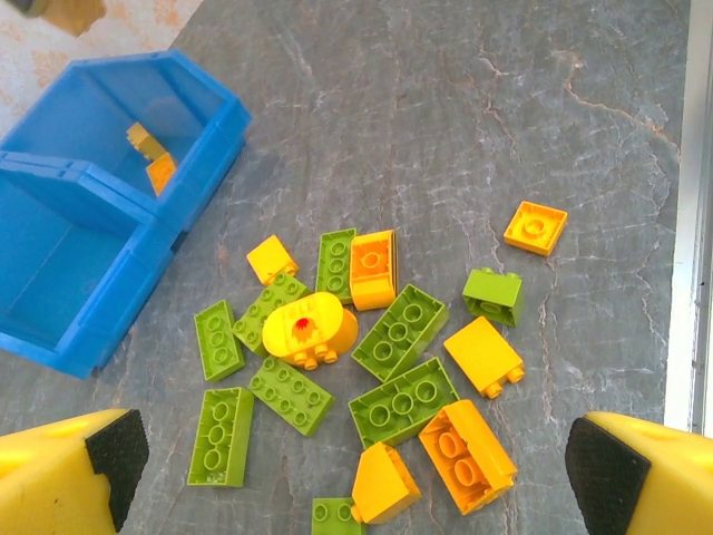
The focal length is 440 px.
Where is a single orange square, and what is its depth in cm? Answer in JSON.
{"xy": [535, 226], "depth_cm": 30.2}
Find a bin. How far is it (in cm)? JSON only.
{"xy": [213, 101], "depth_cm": 45.6}
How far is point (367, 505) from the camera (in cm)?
23.5
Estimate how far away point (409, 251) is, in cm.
34.3
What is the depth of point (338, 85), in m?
0.488
